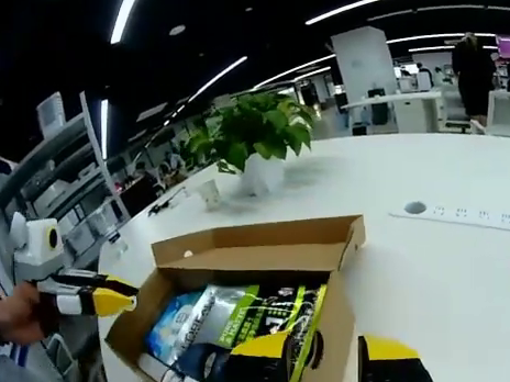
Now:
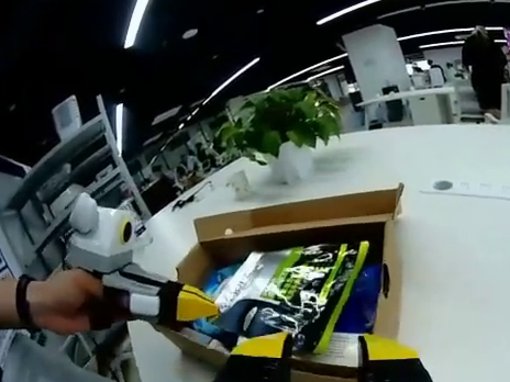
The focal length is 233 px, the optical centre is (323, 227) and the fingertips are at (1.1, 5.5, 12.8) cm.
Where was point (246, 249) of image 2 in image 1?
[203, 278]
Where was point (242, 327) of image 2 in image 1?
[203, 374]
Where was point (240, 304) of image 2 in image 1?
[198, 347]
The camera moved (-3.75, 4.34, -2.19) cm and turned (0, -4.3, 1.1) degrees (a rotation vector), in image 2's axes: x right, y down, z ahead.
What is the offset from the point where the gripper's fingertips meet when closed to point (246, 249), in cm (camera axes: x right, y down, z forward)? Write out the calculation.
In image 1: (203, 278)
Lens distortion: too large to triangulate
Depth ≈ 30.5 cm
Right of the camera ≈ -10.4 cm
Down from the camera ≈ 3.1 cm
Offset = (right, down, depth) - fingertips = (-10.4, 3.1, 30.5) - (1.1, 5.5, 12.8) = (-11.5, -2.4, 17.7) cm
If I closed now, would that point be between the fingertips? no
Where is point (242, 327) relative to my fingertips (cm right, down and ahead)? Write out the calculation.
In image 1: (203, 374)
Lens distortion: too large to triangulate
Depth ≈ 18.9 cm
Right of the camera ≈ -7.3 cm
Down from the camera ≈ 9.1 cm
Offset = (right, down, depth) - fingertips = (-7.3, 9.1, 18.9) - (1.1, 5.5, 12.8) = (-8.4, 3.6, 6.1) cm
If I closed now, would that point be between the fingertips? no
